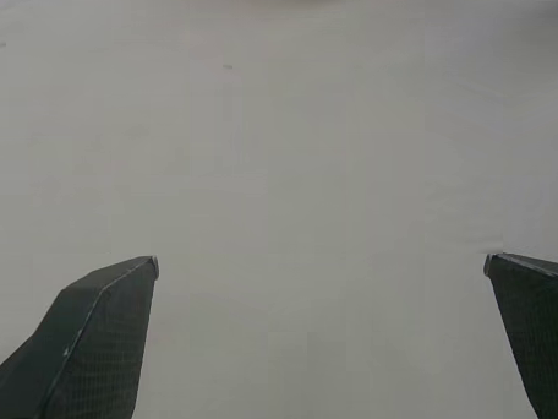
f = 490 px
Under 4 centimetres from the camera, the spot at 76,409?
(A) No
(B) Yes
A
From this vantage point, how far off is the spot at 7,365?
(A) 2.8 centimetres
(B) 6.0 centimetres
B
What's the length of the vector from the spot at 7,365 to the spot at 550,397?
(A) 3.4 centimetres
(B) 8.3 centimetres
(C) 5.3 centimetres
B
